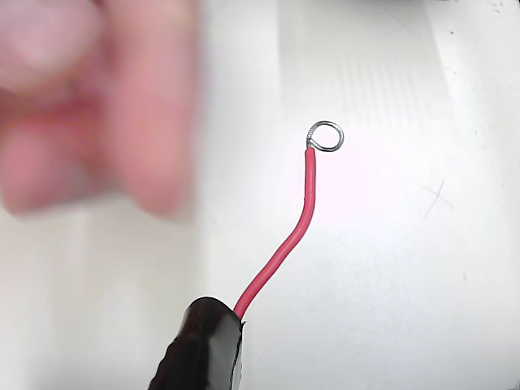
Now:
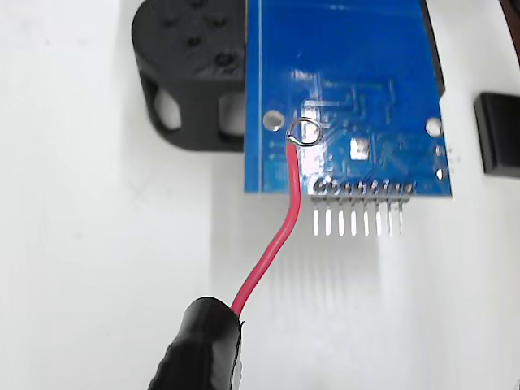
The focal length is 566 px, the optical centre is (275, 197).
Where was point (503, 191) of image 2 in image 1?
out of view
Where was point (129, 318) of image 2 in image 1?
[204, 117]
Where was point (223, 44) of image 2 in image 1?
out of view
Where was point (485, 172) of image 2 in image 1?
out of view
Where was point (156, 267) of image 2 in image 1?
[233, 74]
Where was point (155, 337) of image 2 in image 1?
[230, 132]
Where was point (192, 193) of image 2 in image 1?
[268, 20]
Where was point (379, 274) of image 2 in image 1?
[447, 81]
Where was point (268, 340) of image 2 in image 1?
[346, 131]
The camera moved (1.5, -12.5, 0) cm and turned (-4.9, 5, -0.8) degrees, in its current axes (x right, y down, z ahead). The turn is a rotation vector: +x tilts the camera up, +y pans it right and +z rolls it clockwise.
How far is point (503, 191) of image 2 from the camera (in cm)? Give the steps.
Match in image 1: out of view, so can't triangulate
Depth ≈ 30.7 cm
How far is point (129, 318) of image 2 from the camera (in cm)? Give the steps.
Match in image 1: (204, 117)
Lens distortion: too large to triangulate
Depth ≈ 26.9 cm
